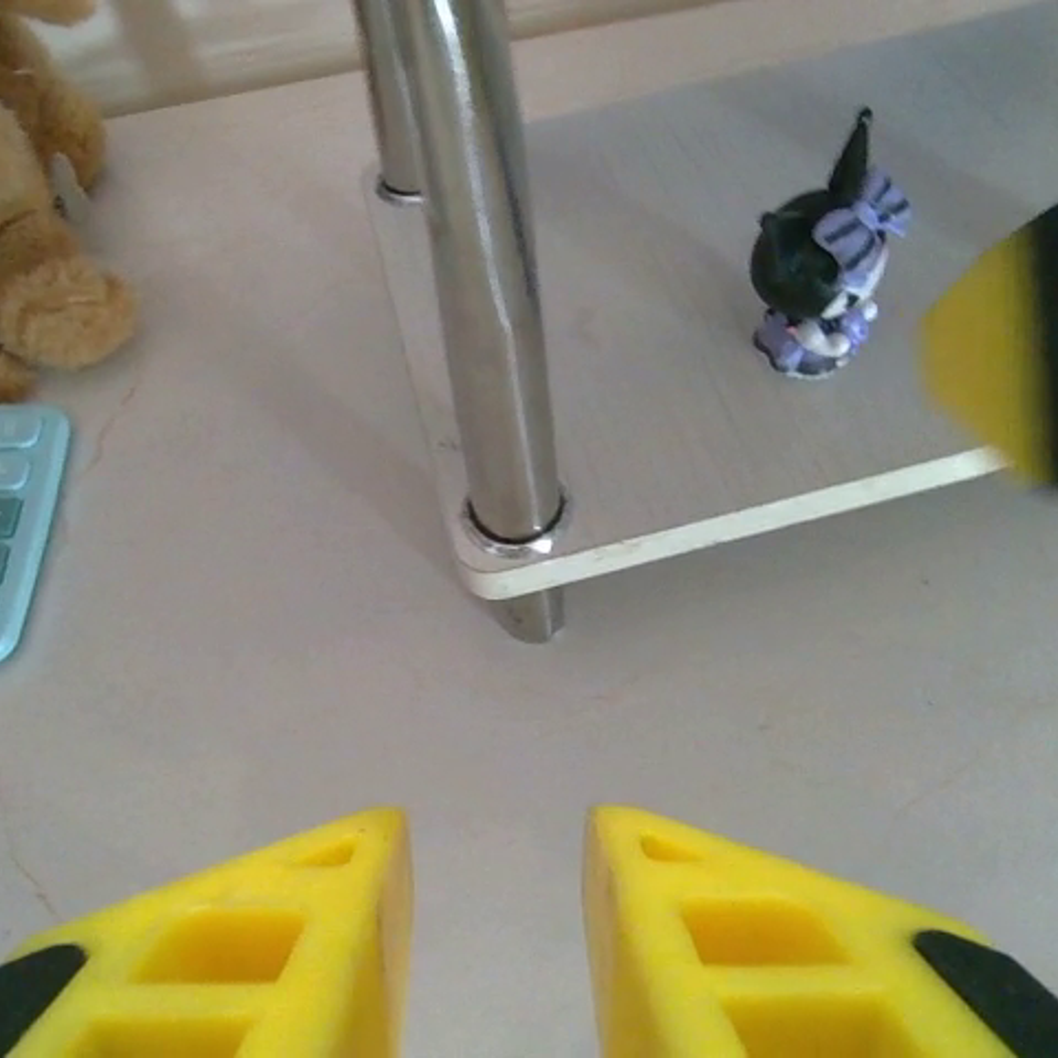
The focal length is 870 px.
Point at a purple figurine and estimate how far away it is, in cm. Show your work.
Location: (821, 247)
Edge pixels: (761, 219), (884, 261)
Apparent size = sqrt((884 - 761)**2 + (261 - 219)**2) = 130 px
Physical size ~ 3.3 cm
Distance from the camera = focal length * physical size / apparent size = 870 * 3.3 / 130 = 22.1 cm
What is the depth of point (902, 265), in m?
0.281
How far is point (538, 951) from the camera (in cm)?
24.3
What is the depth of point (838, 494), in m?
0.242
